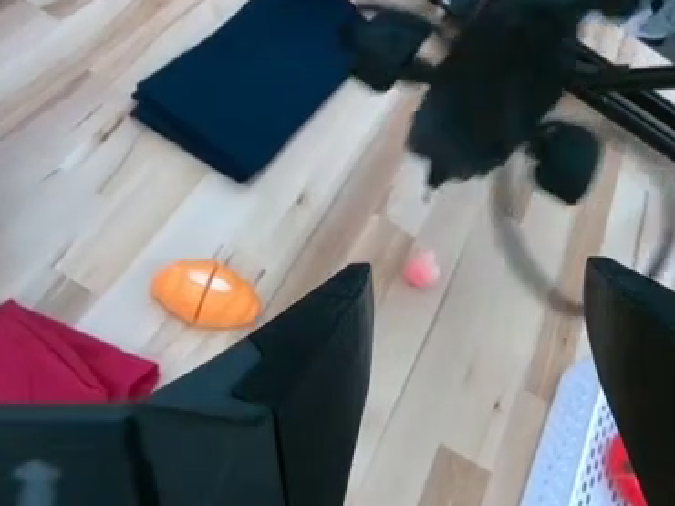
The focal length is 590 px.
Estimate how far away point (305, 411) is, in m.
0.066
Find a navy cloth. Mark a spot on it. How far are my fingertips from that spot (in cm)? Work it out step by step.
Where the fingertips would meet: pixel (476, 286), depth ≈ 11.0 cm
Navy cloth: pixel (230, 97), depth ≈ 51.0 cm
Forward = object depth - fingertip depth = 51.0 - 11.0 = 40.0 cm
Right of the fingertips ≈ -17.5 cm
Down from the fingertips ≈ -9.3 cm
Total distance = √(forward² + right² + down²) = √(40.0² + (-17.5)² + (-9.3)²) = 44.6 cm
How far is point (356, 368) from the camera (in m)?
0.089
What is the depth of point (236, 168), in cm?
48.1
